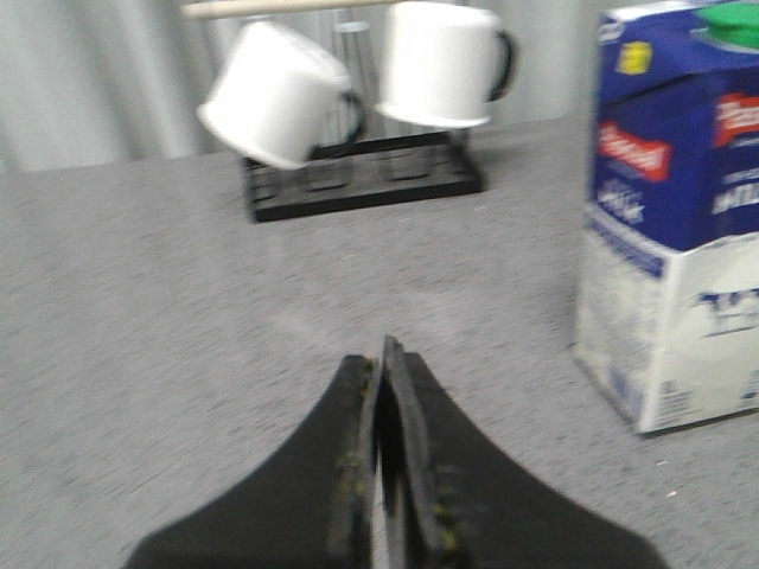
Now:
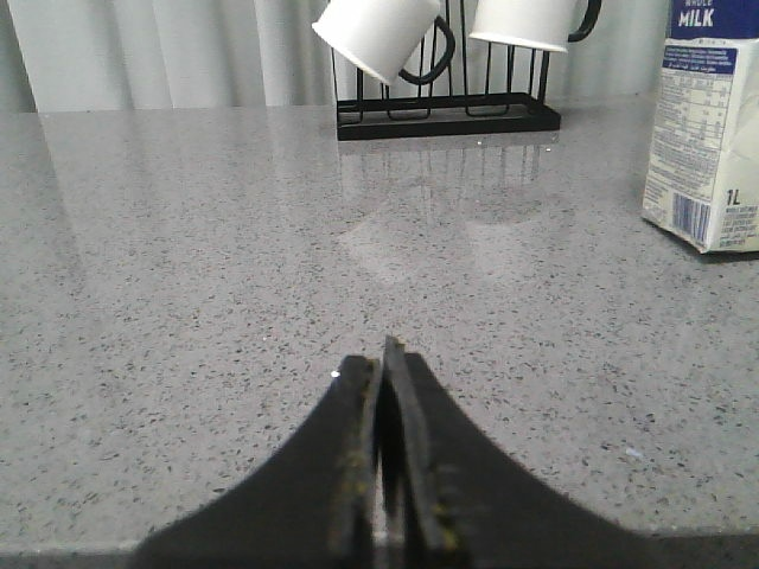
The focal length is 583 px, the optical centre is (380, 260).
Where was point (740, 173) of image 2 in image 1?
[676, 367]
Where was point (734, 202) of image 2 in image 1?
[670, 390]
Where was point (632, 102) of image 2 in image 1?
[559, 134]
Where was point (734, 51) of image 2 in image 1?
[666, 259]
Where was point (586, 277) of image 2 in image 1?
hidden
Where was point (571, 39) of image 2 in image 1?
[493, 94]
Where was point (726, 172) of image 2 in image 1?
[661, 367]
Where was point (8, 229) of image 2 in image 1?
out of view
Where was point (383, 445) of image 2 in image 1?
on the gripper
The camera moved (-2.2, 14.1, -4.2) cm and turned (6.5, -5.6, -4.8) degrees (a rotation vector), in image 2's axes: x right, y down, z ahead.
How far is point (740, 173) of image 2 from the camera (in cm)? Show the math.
Match in image 1: (676, 367)
Lens distortion: small
Corrected for the turn = (676, 367) rotated by (-6.5, 5.6, 4.8) degrees = (749, 475)
Parallax in y = 475 - 173 = 302 px
Pixels from centre = 475 - 260 = 215 px
Depth = (focal length * move down - pixels from centre * move ahead) / parallax = (583 * 14.1 - 215 * (-4.2)) / 302 = (8220.3 - (-903)) / 302 = 9123.3 / 302 = 30.2 cm
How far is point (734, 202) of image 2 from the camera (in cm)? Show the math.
Match in image 1: (670, 390)
Lens distortion: small
Corrected for the turn = (670, 390) rotated by (-6.5, 5.6, 4.8) degrees = (741, 500)
Parallax in y = 500 - 202 = 298 px
Pixels from centre = 500 - 260 = 240 px
Depth = (focal length * move down - pixels from centre * move ahead) / parallax = (583 * 14.1 - 240 * (-4.2)) / 298 = (8220.3 - (-1008)) / 298 = 9228.3 / 298 = 31.0 cm
